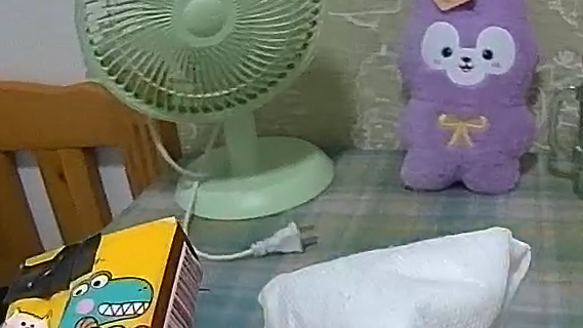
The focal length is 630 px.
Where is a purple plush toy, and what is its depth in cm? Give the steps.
Pixel: (470, 59)
Opposite edges: (403, 82), (531, 82)
Span in the image = 531 − 403 = 128 px
Real span ≈ 12.7 cm
Distance = focal length × real span / span in the image = 630 × 12.7 / 128 = 62.5 cm
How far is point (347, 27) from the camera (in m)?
0.673
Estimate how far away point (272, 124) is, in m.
0.747
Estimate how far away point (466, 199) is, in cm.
61.8
